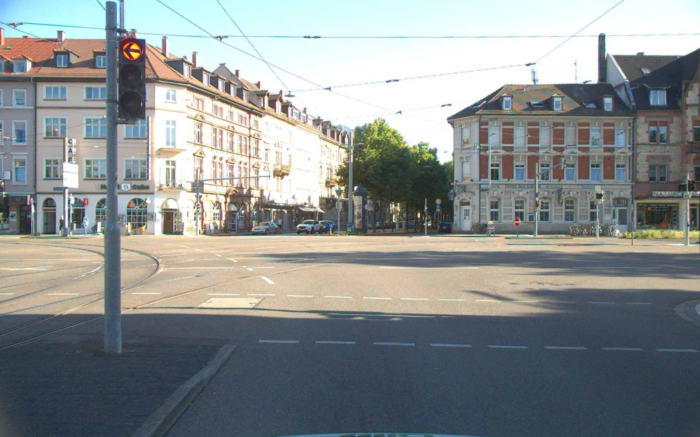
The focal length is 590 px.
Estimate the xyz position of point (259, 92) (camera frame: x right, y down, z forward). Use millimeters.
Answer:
(-12808, -15536, 78143)

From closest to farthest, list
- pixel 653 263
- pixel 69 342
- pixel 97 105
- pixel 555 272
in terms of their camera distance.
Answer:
pixel 69 342, pixel 555 272, pixel 653 263, pixel 97 105

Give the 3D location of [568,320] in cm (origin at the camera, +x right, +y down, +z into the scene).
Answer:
(322, 152, 889)

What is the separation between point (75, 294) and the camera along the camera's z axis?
1084 cm

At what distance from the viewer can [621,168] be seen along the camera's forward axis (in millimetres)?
58784

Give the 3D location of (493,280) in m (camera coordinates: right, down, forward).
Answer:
(3.22, 1.48, 13.79)

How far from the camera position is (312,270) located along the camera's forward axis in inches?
617

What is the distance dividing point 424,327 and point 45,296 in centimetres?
675

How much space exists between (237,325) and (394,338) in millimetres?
2139

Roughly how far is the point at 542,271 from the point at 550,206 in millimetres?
44672

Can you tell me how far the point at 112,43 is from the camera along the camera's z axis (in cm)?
614

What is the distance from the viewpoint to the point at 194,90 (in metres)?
60.3

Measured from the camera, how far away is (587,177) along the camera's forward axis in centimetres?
5814

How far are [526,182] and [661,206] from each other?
44.9 ft

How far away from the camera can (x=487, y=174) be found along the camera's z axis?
57899 millimetres

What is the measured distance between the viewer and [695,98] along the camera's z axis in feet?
189

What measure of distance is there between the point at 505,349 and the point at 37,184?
59.8 m

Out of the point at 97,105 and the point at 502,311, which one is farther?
the point at 97,105

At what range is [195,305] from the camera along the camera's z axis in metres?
9.42

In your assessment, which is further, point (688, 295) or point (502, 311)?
point (688, 295)

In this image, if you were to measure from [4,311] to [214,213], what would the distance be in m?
57.4

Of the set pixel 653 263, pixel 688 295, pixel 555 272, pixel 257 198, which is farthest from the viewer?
pixel 257 198
